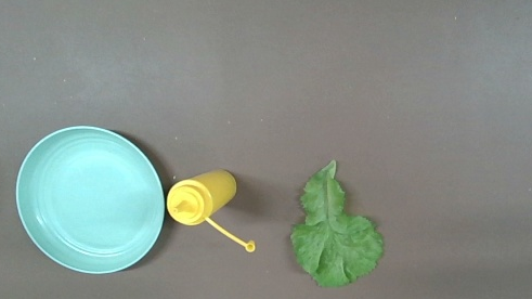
1. If this photo were flipped left to right, would the yellow squeeze bottle at (202,198) appear to the left or right of the green lettuce leaf at (335,232)?
[A] left
[B] right
[B]
2. Which would be the incorrect pick if the instruction was 'take the one on the left in this view', the green lettuce leaf at (335,232) or the yellow squeeze bottle at (202,198)?
[A] the green lettuce leaf
[B] the yellow squeeze bottle
[A]
3. Which side border of the image, right or left, has more space between it and the mint-green plate at (90,199)?
[A] right
[B] left
[A]
